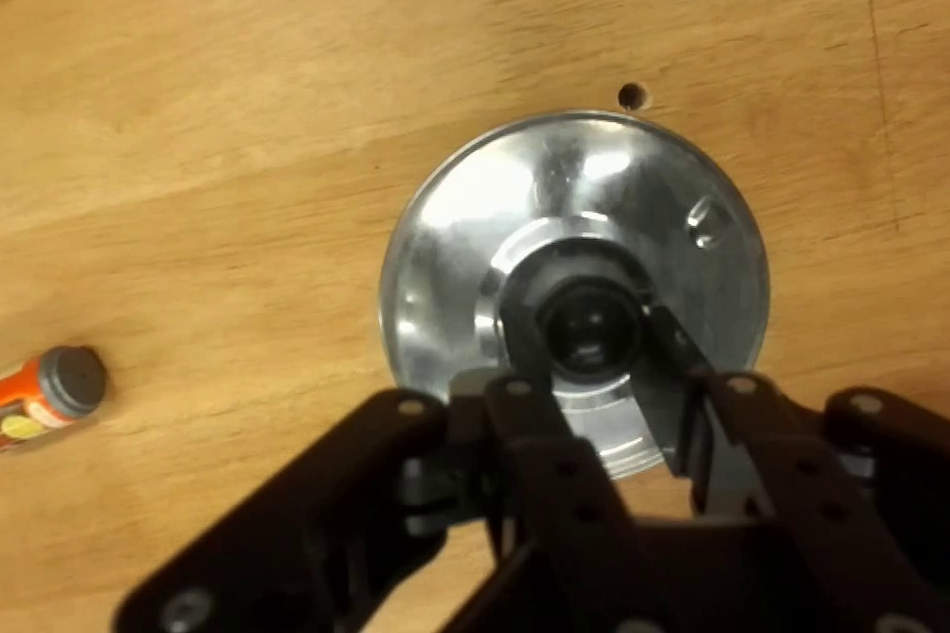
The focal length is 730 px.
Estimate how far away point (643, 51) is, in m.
0.246
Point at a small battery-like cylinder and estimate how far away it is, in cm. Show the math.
Pixel: (42, 396)
Edges: (6, 374), (37, 436)
Apparent span = √((37 − 6)² + (436 − 374)²) = 69 px
Physical span ≈ 2.5 cm
Depth = focal length × physical span ÷ apparent span = 730 × 2.5 ÷ 69 = 26.4 cm
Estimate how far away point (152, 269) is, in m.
0.277
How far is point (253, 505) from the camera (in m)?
0.096
